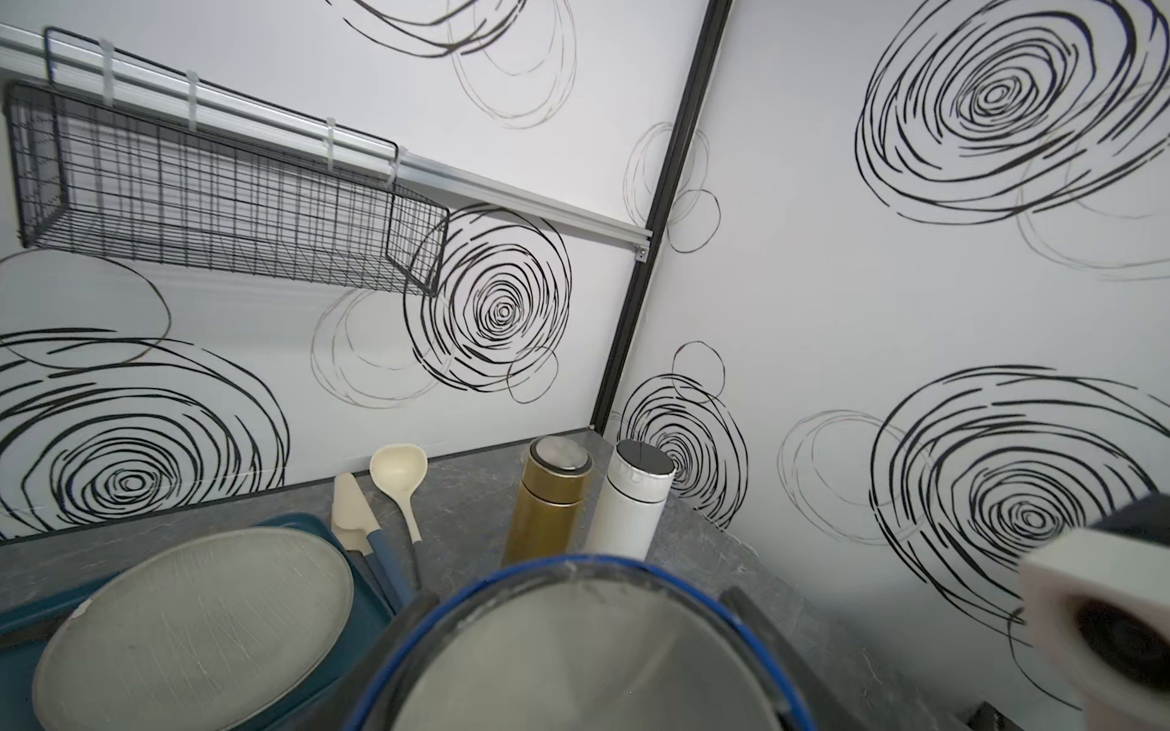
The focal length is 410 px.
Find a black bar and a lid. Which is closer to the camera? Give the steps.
Black bar: at (704, 36), depth ≈ 75.2 cm
Lid: at (640, 463), depth ≈ 38.5 cm
Depths: 38.5 < 75.2
Closer: lid
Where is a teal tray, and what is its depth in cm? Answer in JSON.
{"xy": [372, 615], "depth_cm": 41.8}
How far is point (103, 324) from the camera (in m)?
0.418
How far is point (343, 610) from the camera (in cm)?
39.7
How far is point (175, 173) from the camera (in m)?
0.398
